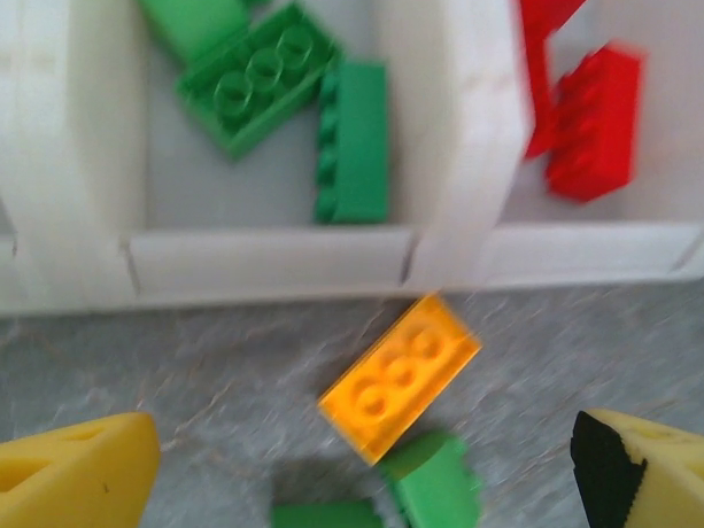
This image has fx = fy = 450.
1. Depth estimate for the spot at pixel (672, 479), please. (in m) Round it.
about 0.06 m
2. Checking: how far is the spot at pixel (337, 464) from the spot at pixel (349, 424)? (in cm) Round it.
about 2 cm
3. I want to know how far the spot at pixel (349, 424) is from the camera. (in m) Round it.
about 0.17 m
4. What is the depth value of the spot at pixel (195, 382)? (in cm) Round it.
about 18 cm
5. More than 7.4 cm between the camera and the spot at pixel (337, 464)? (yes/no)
yes
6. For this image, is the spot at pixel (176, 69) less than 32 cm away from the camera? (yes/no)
yes
